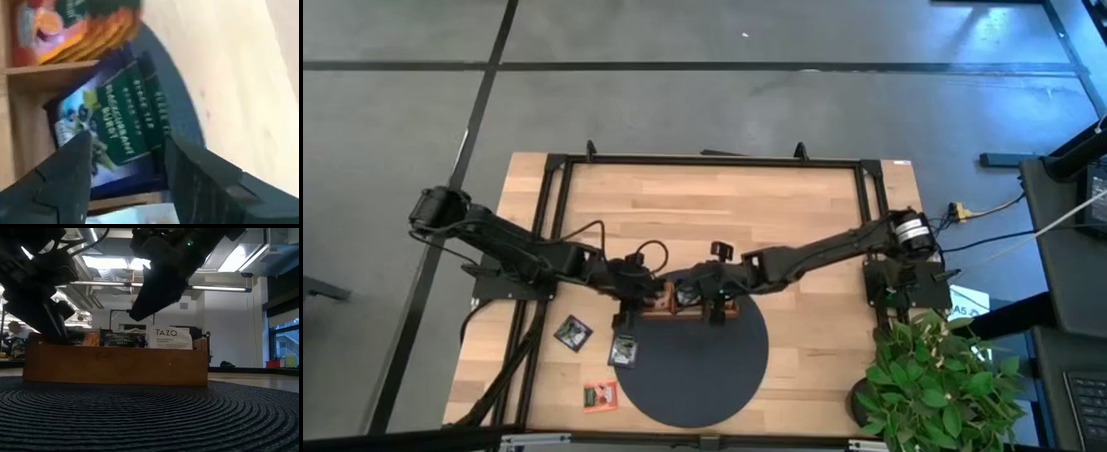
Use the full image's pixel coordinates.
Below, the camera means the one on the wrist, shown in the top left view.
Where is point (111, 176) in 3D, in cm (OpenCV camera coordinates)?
(-1.9, 3.2, 15.0)

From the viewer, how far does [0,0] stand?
0.16 metres

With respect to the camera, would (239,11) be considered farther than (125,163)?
Yes

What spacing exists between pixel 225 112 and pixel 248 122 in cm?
1.8

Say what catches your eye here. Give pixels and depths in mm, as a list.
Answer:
- black sachets (111,123): 152 mm

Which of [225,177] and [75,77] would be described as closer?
[225,177]

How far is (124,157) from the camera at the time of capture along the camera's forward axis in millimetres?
148

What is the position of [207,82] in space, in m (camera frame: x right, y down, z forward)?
(0.042, -0.022, 0.238)

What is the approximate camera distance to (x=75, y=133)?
0.542 feet

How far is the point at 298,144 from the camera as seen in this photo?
242 mm

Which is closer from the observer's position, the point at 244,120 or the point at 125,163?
the point at 125,163

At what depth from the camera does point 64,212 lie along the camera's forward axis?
0.223 feet

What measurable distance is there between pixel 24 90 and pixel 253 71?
17.4cm

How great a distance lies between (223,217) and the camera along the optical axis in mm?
70

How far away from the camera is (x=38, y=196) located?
60 millimetres

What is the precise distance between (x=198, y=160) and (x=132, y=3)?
0.10m

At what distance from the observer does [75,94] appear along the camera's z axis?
0.17 m
